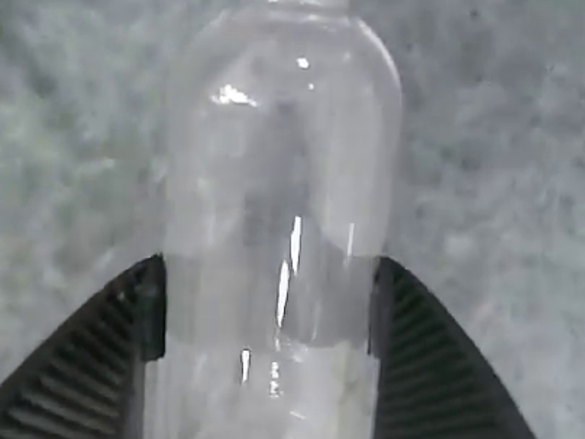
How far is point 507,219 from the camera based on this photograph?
158mm

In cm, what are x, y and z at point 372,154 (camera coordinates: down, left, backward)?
(-1.4, -1.7, -13.8)

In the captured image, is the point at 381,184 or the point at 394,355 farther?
the point at 381,184

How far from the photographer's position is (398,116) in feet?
0.474

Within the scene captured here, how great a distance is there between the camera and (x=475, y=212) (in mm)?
157

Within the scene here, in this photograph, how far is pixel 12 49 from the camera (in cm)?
13.6

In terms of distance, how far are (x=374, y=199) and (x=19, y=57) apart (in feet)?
0.270

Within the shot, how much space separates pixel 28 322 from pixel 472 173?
112mm

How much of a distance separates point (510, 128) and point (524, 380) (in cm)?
6.9

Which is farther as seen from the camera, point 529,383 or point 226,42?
point 529,383

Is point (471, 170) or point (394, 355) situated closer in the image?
point (394, 355)

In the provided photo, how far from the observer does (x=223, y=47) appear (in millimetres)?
129

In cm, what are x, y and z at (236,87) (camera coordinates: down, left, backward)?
(-2.6, 1.1, -12.7)

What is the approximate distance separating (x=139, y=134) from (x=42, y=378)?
0.064 metres

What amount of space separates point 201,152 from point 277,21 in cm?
3.0

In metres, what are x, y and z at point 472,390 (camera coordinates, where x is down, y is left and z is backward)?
(0.025, -0.026, -0.098)

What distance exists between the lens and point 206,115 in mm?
129

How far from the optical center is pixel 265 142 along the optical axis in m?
0.130

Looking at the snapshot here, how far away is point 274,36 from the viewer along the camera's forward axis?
4.95 inches

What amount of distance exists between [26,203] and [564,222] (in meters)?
0.126

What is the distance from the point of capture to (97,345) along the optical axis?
0.105 meters
